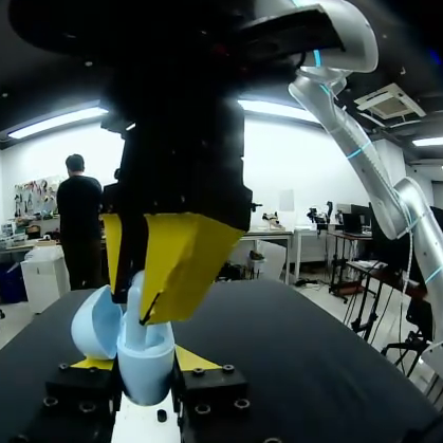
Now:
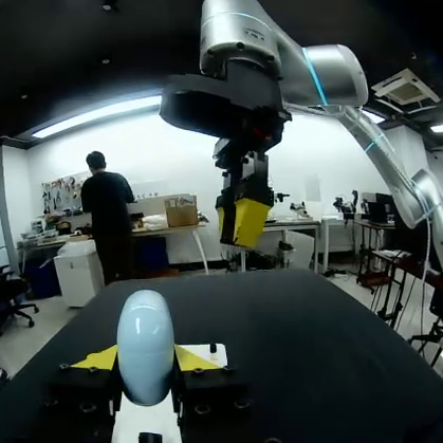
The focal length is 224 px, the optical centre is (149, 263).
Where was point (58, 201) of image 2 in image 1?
[29, 204]
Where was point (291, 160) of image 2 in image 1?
[266, 170]
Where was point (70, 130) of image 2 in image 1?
[47, 132]
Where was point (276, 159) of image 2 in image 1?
[250, 169]
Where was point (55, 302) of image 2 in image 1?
[21, 308]
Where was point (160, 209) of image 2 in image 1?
hidden
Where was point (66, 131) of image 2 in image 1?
[42, 133]
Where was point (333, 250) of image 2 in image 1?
[305, 260]
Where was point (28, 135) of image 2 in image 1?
[4, 135]
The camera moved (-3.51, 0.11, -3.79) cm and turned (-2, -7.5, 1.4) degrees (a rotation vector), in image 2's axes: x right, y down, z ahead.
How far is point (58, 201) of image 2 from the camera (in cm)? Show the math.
Same point in image 1: (29, 204)
Lens distortion: too large to triangulate
Depth by eye ~ 338.4 cm
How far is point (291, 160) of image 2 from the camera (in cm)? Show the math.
Same point in image 1: (266, 170)
Lens distortion: too large to triangulate
Depth by eye ~ 248.6 cm
